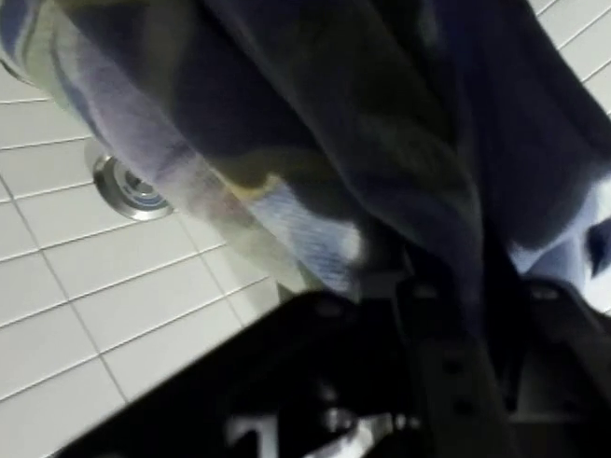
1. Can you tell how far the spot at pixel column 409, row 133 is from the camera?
14.3 cm
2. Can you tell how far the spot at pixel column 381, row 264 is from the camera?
15.4 cm
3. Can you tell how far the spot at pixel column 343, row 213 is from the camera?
15.2 cm
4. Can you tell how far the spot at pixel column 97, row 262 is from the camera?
89.3 cm
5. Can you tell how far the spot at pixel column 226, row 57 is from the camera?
15.2 cm
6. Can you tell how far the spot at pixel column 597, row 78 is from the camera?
117.5 cm
